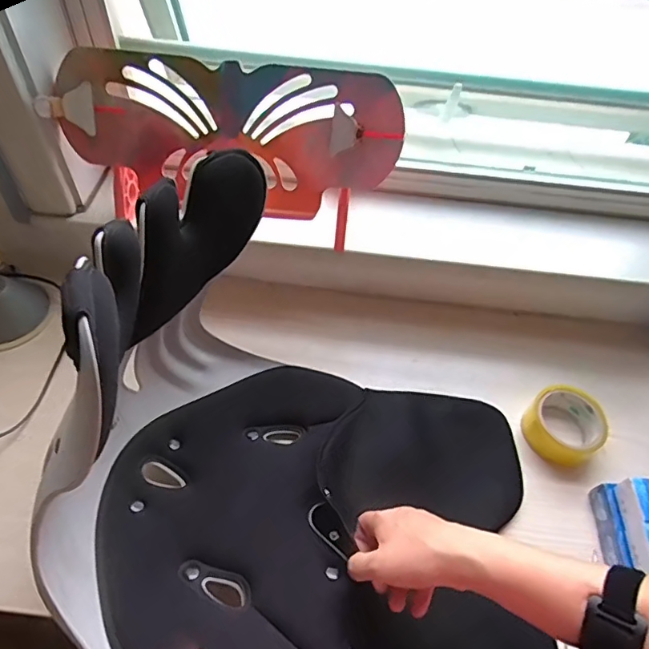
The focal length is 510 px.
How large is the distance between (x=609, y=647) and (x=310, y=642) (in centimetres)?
23.5

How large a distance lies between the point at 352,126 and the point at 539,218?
0.384 metres

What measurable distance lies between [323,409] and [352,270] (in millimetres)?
218

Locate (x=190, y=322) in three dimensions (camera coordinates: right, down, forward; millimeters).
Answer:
(-174, -3, 656)

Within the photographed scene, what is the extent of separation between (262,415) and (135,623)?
28.1 centimetres

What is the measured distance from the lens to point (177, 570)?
49.4 cm

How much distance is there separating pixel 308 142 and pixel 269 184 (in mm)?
81

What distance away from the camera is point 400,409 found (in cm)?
68.9

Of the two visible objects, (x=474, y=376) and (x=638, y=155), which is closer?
(x=474, y=376)

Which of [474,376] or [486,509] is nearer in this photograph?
[486,509]

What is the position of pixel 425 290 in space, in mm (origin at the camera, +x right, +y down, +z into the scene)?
(160, -54, 807)

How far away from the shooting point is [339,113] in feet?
2.108

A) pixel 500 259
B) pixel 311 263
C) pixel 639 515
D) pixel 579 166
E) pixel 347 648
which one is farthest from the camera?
pixel 579 166

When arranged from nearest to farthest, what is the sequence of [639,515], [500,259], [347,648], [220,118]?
1. [347,648]
2. [639,515]
3. [220,118]
4. [500,259]

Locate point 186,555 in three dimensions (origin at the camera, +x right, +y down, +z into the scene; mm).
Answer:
(-139, 233, 509)

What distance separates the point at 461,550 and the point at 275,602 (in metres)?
0.192

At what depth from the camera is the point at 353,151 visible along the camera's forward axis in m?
0.661

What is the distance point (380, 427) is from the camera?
26.50 inches

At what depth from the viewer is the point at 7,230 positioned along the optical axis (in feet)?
2.562

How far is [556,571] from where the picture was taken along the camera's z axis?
366mm

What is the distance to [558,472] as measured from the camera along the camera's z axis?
674mm

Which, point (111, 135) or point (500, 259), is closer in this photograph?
point (111, 135)

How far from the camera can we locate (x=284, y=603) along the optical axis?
0.472 m
